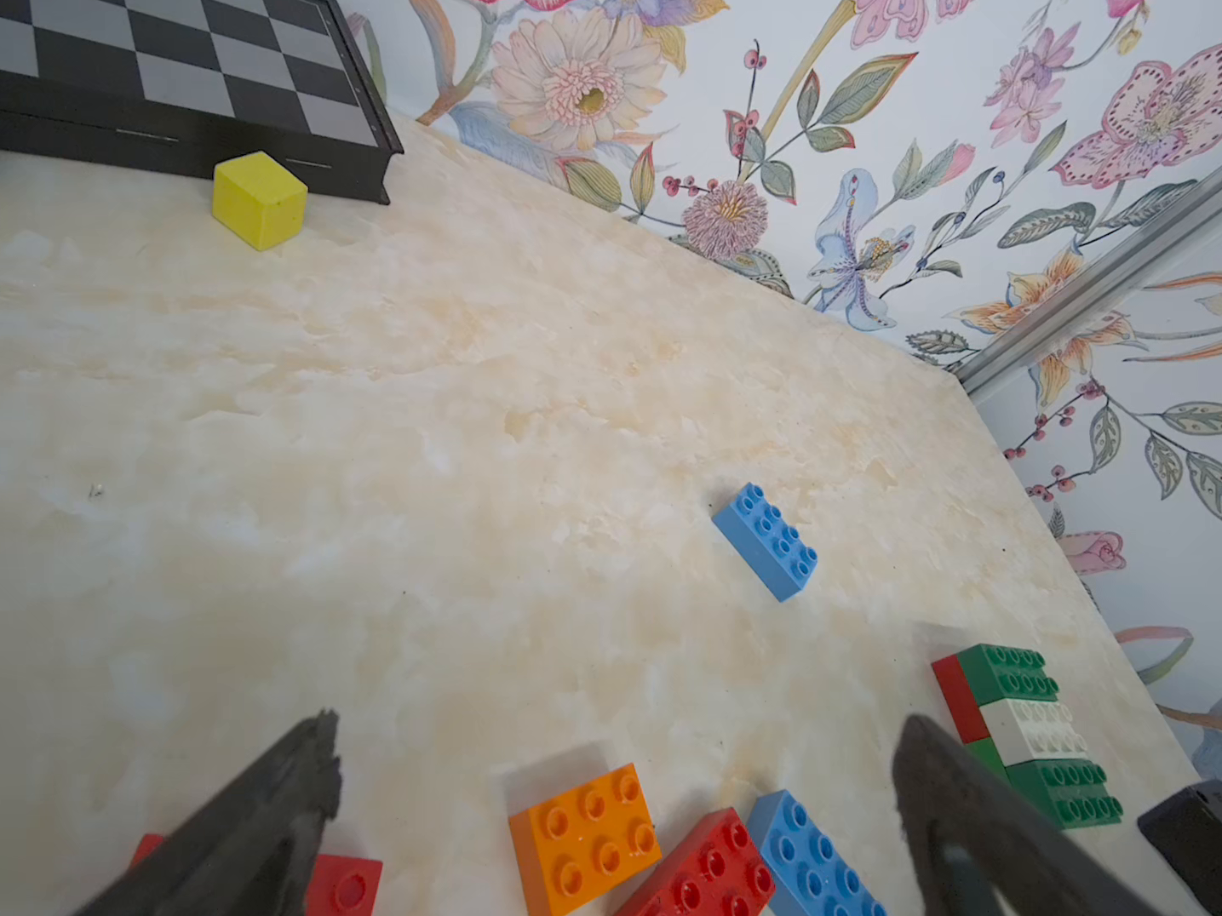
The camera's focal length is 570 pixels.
Facing the same way as the lens, would the blue brick seen at column 827, row 910 be off to your left or right?
Answer: right
Sweeping across the image from its left edge, which of the orange brick seen at column 583, row 842 or the blue brick seen at column 827, row 910 would the gripper draw level with first?
Answer: the orange brick
